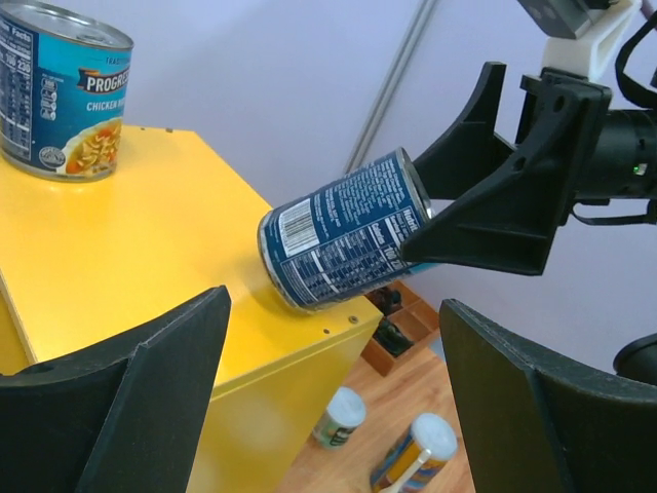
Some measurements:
(1) If someone meant to list the blue-labelled can at (65,62) and the blue Progresso can at (330,245) from left to right but mistakenly went right to left, which would they name first, the blue Progresso can at (330,245) or the blue-labelled can at (65,62)? Return JSON.
Solution: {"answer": "the blue Progresso can"}
(2) In this photo, which way should my eyes move to go from the blue-labelled can at (65,62) to the blue Progresso can at (330,245), left or right? Return JSON.
Solution: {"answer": "right"}
